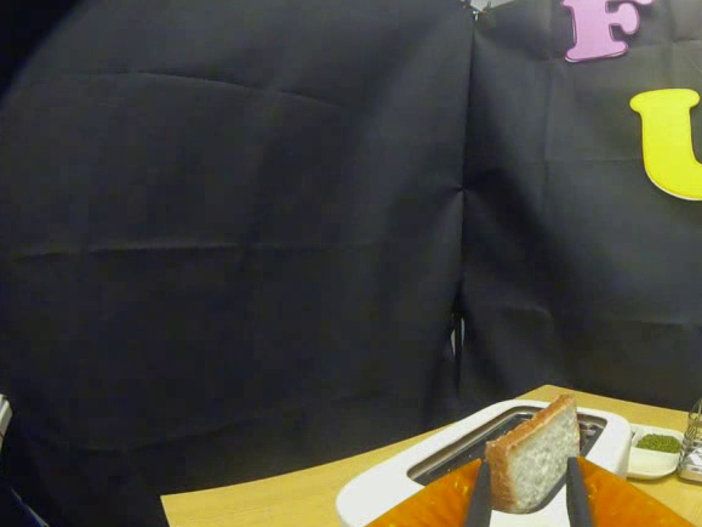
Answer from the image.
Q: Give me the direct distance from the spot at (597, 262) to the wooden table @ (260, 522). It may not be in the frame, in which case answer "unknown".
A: 0.781 m.
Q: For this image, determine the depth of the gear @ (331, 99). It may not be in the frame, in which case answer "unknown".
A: unknown
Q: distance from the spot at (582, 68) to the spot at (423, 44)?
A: 0.431 m.
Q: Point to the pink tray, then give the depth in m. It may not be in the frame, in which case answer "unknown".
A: unknown
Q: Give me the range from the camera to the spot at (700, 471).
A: 0.240 m.
